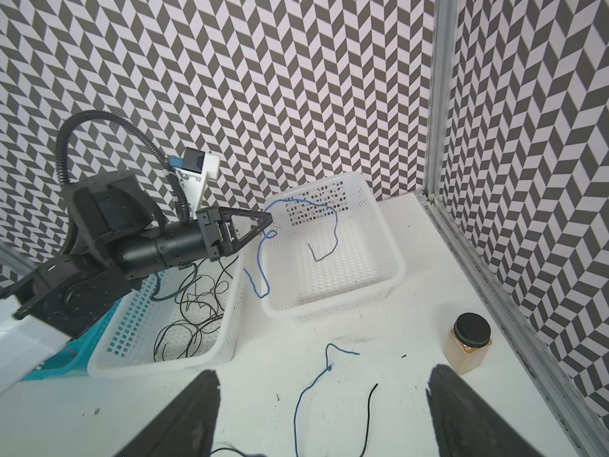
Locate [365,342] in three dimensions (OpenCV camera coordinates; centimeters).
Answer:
(11.0, 19.2, 44.9)

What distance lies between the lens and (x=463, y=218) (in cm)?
58.8

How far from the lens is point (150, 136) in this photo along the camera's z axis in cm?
56.6

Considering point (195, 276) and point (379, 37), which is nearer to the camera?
point (379, 37)

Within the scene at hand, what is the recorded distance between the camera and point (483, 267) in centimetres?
52.0

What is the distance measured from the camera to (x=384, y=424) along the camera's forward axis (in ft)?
1.188

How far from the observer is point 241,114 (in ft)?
1.778

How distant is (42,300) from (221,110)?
42.0 centimetres

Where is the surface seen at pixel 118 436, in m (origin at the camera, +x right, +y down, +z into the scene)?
(-0.367, 0.383, 0.494)

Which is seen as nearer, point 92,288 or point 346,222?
point 92,288

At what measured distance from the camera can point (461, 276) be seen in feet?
1.636

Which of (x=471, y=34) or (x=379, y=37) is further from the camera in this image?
(x=379, y=37)

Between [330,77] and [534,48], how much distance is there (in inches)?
12.34

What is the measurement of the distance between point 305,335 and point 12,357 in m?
0.389

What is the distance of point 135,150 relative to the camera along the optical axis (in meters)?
0.582

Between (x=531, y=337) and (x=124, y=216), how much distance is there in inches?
24.50

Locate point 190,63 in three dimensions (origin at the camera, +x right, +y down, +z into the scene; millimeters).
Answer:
(-210, -286, 479)

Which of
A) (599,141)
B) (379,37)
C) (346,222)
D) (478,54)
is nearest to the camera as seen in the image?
(599,141)

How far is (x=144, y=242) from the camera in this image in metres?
0.308

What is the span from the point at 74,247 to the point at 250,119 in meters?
0.384

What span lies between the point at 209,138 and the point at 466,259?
608mm

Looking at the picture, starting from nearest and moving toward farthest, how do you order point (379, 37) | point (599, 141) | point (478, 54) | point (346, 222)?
point (599, 141) → point (478, 54) → point (379, 37) → point (346, 222)

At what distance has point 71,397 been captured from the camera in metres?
0.580
